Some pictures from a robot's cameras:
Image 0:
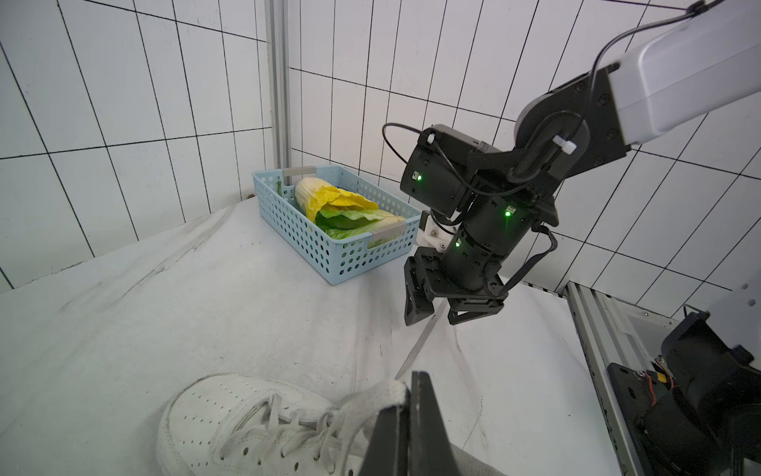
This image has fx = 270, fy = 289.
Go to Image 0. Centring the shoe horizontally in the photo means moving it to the right.
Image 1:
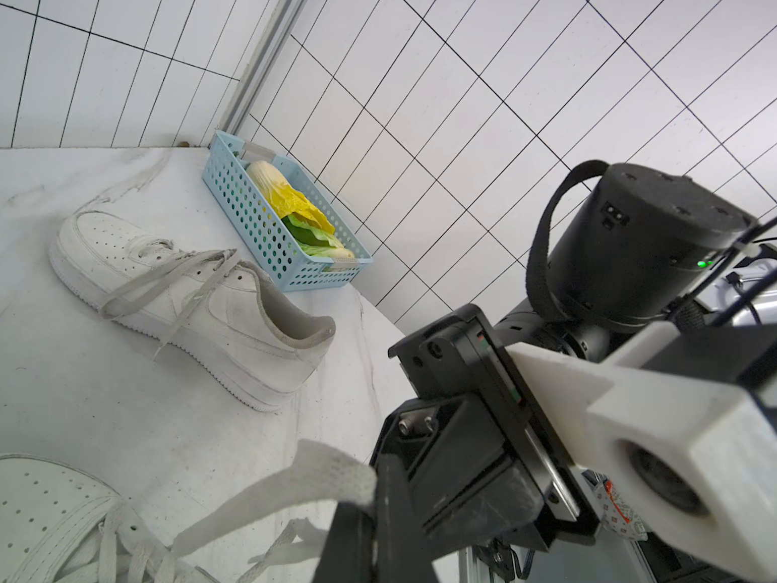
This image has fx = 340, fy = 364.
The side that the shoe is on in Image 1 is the left.
